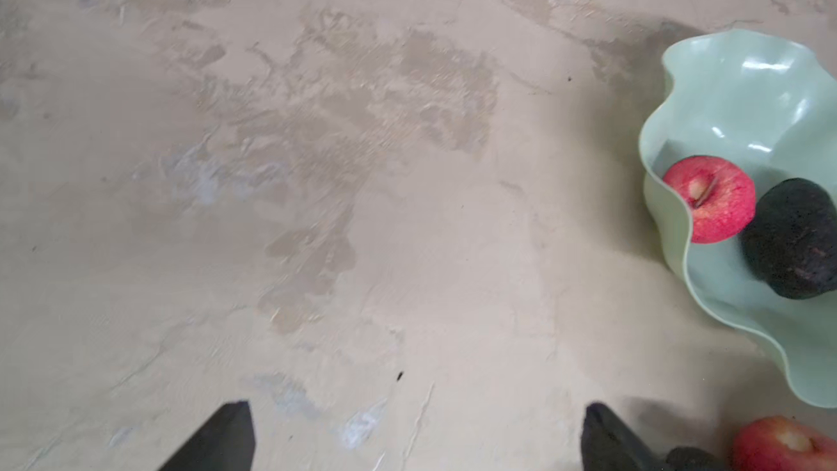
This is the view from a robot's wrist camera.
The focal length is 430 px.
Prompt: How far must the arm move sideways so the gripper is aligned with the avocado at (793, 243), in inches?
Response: Right 9.8 in.

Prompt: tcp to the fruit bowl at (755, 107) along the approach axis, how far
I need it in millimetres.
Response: 255 mm.

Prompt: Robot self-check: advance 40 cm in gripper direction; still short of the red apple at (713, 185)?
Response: No.

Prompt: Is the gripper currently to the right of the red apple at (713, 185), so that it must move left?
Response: No.

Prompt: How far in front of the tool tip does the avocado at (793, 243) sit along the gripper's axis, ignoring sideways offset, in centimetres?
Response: 17.0 cm.

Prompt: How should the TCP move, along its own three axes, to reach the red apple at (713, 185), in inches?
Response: Right 7.3 in / down 1.2 in / forward 6.8 in.

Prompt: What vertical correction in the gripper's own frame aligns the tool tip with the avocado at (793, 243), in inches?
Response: Down 2.8 in.

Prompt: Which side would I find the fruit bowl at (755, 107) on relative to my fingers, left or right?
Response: Right.

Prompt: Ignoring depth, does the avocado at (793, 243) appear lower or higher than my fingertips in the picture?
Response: Higher.

